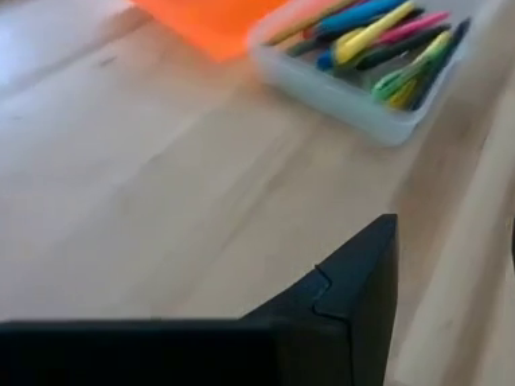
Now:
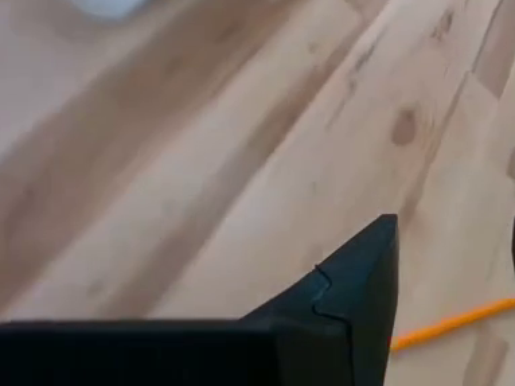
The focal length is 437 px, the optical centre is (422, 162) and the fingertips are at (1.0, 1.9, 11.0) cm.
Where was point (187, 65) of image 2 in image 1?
[448, 160]
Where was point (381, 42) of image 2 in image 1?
out of view
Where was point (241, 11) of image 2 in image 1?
[466, 118]
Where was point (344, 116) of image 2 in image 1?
out of view
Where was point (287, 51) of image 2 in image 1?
[502, 139]
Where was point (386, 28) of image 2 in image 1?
out of view
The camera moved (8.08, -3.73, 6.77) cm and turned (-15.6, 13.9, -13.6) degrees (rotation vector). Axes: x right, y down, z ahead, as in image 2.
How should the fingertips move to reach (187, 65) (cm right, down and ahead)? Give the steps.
In image 1: (448, 160)
Lens distortion: small
Without the rotation = (448, 160) rotated by (15.6, -13.9, 13.6) degrees = (355, 31)
Disparity in x = 355 - 187 = 168 px
Pixels from centre = 355 - 422 = -67 px
Depth = (focal length * move right - pixels from centre * move ahead) / disparity = (437 * 8.08 - (-67) * 6.77) / 168 = (3530.96 - (-453.59)) / 168 = 3984.55 / 168 = 23.7 cm
Right of the camera ≈ -12.9 cm
Down from the camera ≈ -5.3 cm
Offset = (right, down, depth) - fingertips = (-12.9, -5.3, 23.7) - (1.0, 1.9, 11.0) = (-13.9, -7.2, 12.7) cm
Would the fingertips close on that exact spot? no
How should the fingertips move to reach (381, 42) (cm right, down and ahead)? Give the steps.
In image 1: out of view, so can't triangulate
Depth ≈ 33.4 cm
Right of the camera = (x - centre x) * depth / focal length = (381 - 422) * 33.4 / 437 = -3.1 cm
Down from the camera = (y - centre y) * depth / focal length = (42 - 162) * 33.4 / 437 = -9.2 cm
Offset = (right, down, depth) - fingertips = (-3.1, -9.2, 33.4) - (1.0, 1.9, 11.0) = (-4.1, -11.1, 22.4) cm
Would the fingertips close on that exact spot? no
